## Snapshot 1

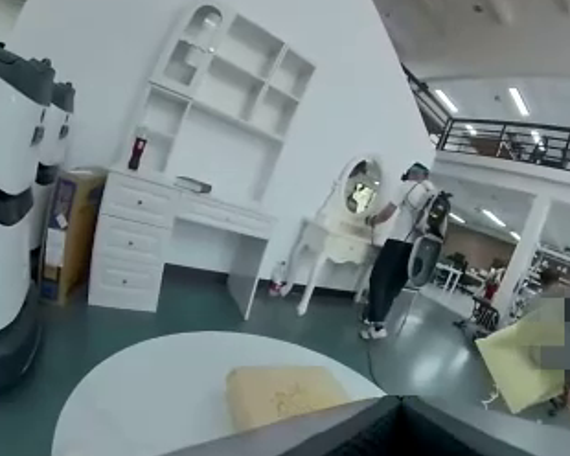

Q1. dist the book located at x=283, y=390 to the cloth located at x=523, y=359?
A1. 30 centimetres

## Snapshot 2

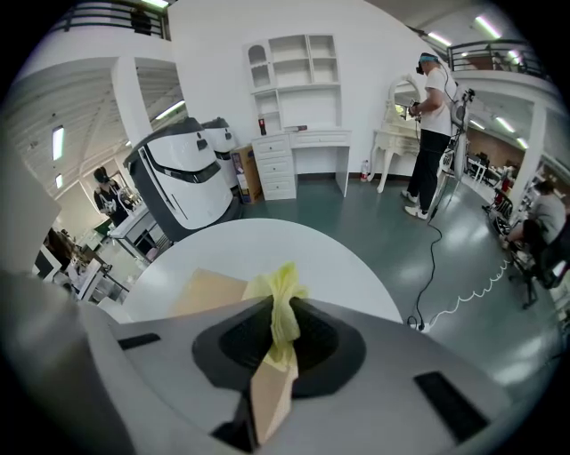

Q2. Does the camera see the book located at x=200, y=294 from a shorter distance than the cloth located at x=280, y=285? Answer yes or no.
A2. no

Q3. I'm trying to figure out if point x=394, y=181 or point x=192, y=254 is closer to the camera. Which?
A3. point x=192, y=254

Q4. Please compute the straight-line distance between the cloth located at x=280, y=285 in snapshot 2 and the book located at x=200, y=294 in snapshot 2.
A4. 11 centimetres

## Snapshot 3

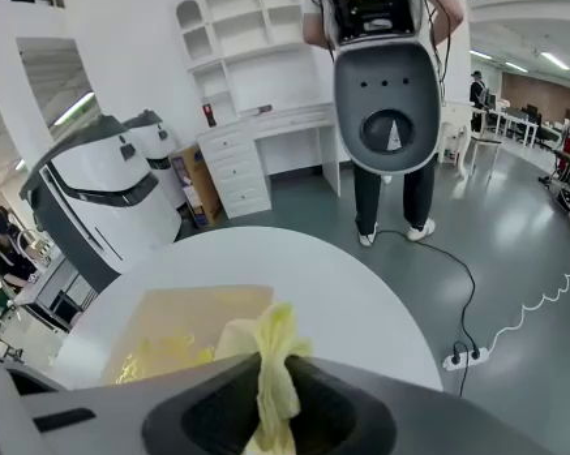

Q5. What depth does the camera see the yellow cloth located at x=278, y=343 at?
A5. 9 centimetres

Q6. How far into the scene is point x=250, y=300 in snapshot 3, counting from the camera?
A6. 15 centimetres

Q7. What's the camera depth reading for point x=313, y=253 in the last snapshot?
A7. 25 centimetres

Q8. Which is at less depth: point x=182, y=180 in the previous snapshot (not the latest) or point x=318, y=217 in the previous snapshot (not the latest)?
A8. point x=182, y=180 in the previous snapshot (not the latest)

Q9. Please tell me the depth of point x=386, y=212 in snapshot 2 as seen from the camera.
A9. 124 centimetres

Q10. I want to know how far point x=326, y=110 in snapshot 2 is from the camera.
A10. 131 centimetres

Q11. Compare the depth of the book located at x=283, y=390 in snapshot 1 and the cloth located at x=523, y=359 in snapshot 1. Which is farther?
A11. the book

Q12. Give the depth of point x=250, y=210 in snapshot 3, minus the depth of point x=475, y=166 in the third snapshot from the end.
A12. -268 centimetres

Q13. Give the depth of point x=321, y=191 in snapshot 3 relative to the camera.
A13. 181 centimetres

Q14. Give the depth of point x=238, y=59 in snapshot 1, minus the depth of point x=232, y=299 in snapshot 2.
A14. 190 centimetres

